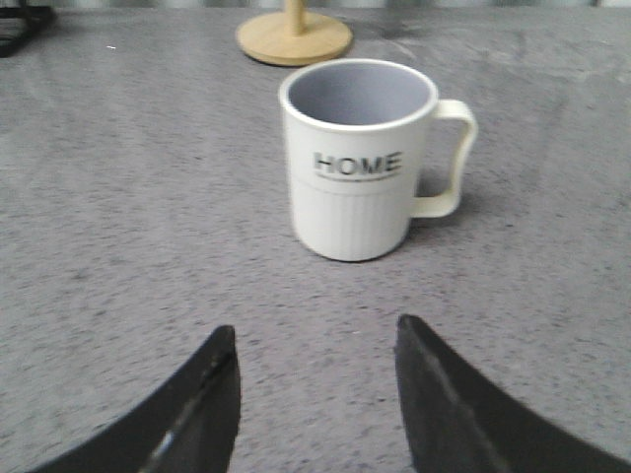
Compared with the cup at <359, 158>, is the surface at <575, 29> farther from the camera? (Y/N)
Y

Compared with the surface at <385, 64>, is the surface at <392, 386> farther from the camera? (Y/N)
N

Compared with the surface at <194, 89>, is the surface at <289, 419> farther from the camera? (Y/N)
N

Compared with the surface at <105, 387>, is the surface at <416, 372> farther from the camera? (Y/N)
N

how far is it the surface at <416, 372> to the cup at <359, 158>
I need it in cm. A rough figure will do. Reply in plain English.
The estimated distance from the cup at <359, 158> to the surface at <416, 372> is 16 cm.

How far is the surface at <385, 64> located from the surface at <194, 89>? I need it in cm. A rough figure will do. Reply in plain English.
The real-world distance between the surface at <385, 64> and the surface at <194, 89> is approximately 25 cm.

